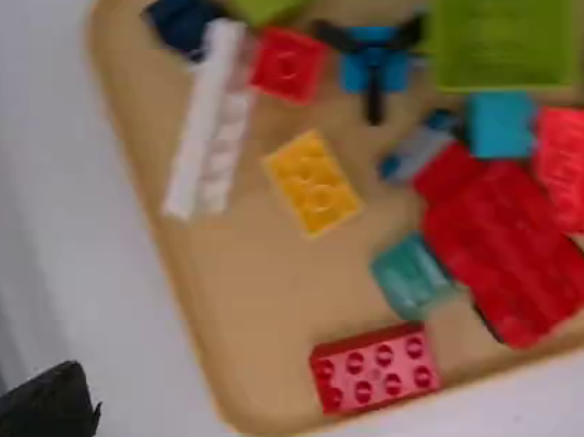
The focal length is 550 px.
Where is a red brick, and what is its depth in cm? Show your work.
Pixel: (375, 370)
Opposite edges: (315, 385), (433, 355)
Span in pixels = √((433 - 315)² + (385 - 355)²) = 122 px
Physical span ≈ 6.4 cm
Distance = focal length · physical span / span in pixels = 550 · 6.4 / 122 = 28.9 cm
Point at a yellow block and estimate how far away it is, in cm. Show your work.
Pixel: (312, 181)
Opposite edges: (287, 143), (336, 224)
Span in pixels = √((336 - 287)² + (224 - 143)²) = 95 px
Physical span ≈ 4.8 cm
Distance = focal length · physical span / span in pixels = 550 · 4.8 / 95 = 27.8 cm
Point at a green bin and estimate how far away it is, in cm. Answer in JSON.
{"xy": [502, 14], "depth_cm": 26.5}
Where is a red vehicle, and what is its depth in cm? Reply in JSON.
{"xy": [515, 255], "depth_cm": 26.7}
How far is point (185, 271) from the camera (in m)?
0.308
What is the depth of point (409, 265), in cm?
29.0
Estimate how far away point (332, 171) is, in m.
0.279
